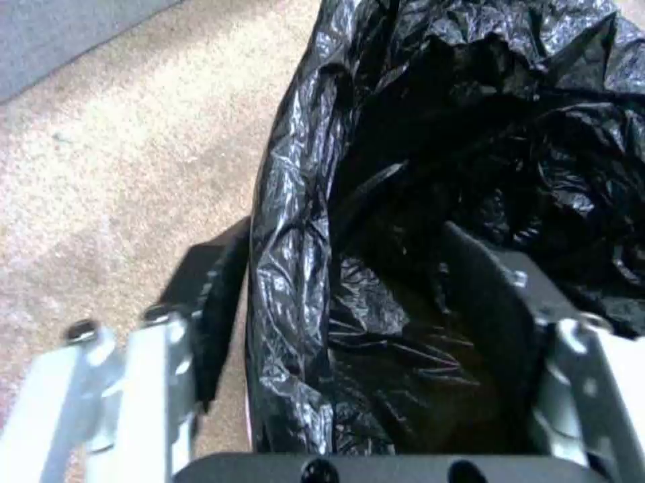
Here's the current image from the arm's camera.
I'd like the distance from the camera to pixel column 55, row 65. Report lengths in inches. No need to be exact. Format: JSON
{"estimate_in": 14}
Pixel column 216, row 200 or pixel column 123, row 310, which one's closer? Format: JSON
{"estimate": "pixel column 123, row 310"}
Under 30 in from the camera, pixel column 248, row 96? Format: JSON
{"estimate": true}
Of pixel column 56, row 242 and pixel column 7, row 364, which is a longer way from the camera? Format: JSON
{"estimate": "pixel column 56, row 242"}
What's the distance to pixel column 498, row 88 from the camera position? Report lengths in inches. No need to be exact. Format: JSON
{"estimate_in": 7}
